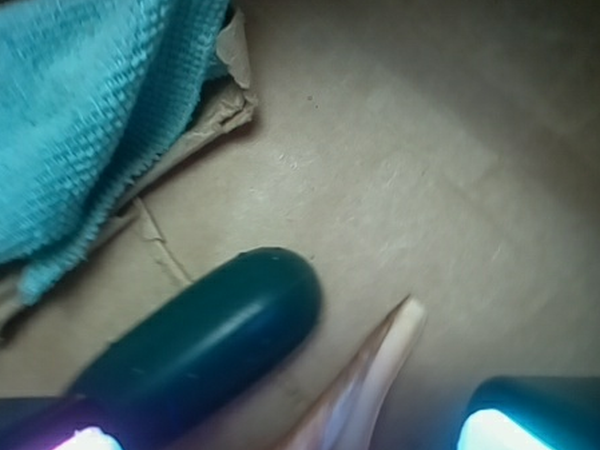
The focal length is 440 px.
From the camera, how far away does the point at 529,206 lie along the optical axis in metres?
0.10

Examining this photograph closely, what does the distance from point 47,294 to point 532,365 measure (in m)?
0.12

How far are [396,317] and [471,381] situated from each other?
0.02 metres

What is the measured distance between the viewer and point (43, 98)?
86 millimetres

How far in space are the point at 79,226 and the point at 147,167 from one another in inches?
0.83

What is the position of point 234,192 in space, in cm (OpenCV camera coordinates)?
(-1.6, -0.8, 11.1)

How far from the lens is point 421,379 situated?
3.90 inches

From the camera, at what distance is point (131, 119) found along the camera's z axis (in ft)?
0.31

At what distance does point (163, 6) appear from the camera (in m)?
0.08

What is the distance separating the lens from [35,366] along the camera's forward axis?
0.11m

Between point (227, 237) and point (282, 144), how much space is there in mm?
27

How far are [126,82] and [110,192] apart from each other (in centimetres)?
2.8

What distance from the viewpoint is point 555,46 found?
9.0 centimetres

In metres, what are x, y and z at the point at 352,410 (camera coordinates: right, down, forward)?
(0.012, 0.041, 0.096)

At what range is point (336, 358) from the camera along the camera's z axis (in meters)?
0.10

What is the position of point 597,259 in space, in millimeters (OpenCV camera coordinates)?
(65, 7, 96)

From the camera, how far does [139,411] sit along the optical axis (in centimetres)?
8.5

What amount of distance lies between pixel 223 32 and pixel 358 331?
7.2 centimetres
